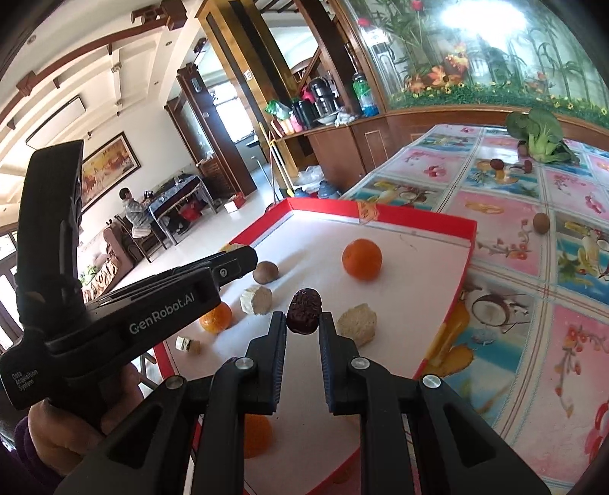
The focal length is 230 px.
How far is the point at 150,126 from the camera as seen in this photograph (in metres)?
3.446

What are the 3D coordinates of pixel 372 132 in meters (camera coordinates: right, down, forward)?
(0.437, -0.771, 1.255)

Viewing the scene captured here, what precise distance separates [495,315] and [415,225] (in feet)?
0.388

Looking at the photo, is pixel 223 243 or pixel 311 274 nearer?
pixel 311 274

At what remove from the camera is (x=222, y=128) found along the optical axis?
9.774ft

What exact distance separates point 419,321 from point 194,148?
190.47 inches

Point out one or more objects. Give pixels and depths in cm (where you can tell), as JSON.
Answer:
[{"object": "brown longan", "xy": [540, 222]}, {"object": "floral tablecloth", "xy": [533, 304]}, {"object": "green vegetable", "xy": [540, 133]}, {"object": "dark red date", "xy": [304, 310], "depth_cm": 11.8}, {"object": "tray", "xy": [462, 243], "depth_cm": 17.5}]

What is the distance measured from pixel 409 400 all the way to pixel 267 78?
222.5cm

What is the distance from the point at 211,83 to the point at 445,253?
17.125ft

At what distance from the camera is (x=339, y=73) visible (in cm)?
114.5

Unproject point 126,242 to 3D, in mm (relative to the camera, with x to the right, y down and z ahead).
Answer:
(-2983, -256, 3187)

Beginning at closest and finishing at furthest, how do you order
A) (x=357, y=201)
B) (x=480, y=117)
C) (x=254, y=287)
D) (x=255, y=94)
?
(x=254, y=287)
(x=357, y=201)
(x=480, y=117)
(x=255, y=94)

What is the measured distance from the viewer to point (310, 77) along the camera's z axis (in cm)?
154.8

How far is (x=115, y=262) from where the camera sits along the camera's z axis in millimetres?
3041

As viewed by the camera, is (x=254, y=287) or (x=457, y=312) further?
(x=254, y=287)

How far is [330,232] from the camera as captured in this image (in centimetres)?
26.9

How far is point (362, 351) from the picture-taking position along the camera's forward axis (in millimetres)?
143

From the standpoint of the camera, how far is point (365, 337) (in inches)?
5.49
